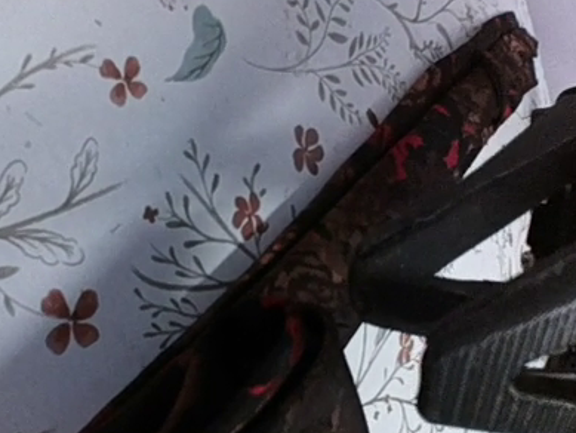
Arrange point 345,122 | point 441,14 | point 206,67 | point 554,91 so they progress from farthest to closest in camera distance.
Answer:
point 554,91, point 441,14, point 345,122, point 206,67

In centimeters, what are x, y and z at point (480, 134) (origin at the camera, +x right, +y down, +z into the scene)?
(10.1, -4.4, 25.0)

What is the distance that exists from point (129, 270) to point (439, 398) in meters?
0.07

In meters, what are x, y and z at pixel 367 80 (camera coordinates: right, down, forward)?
(0.032, -0.055, 0.197)

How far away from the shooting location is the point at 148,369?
10.6 centimetres

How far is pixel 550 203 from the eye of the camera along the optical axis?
0.381 ft

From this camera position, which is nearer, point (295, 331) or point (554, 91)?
point (295, 331)

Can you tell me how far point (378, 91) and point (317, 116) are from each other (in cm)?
4.9

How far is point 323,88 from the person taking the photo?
0.17m

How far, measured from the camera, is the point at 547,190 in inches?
3.96

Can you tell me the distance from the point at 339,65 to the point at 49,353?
0.459 ft

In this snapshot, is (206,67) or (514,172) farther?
(206,67)

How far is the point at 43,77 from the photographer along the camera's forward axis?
0.306ft

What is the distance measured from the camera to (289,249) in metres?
0.14

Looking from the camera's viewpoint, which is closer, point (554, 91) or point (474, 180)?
point (474, 180)

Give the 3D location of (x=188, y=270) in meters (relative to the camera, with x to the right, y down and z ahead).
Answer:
(-0.024, 0.013, 0.119)

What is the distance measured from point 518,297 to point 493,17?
39.6 cm

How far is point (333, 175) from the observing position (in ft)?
0.56

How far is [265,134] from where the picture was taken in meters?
0.14

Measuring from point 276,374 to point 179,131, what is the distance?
0.06 m

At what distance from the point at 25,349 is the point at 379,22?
7.56 inches

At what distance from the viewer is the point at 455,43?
0.29 m

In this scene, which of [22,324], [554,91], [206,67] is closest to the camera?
[22,324]
